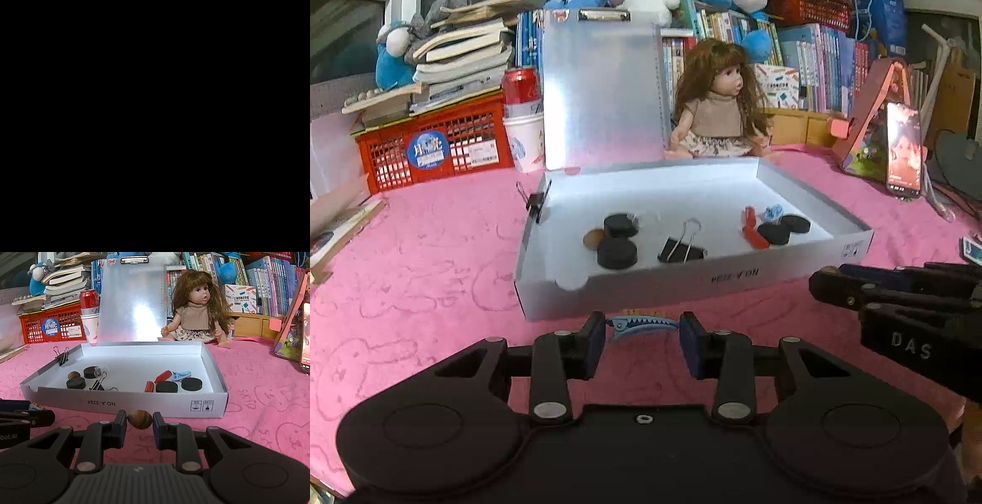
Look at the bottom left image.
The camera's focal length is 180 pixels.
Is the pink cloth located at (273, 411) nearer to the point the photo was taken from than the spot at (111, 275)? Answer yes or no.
Yes
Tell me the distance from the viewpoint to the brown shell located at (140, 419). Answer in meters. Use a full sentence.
The estimated depth of the brown shell located at (140, 419) from the camera is 0.143m.
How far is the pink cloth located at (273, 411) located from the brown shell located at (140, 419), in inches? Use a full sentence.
The direct distance between the pink cloth located at (273, 411) and the brown shell located at (140, 419) works out to 7.5in.
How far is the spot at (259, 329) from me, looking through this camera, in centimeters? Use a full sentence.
The camera is separated from the spot at (259, 329) by 53.6cm.
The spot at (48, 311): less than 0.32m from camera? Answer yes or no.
No
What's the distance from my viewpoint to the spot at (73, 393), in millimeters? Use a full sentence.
The depth of the spot at (73, 393) is 212mm.
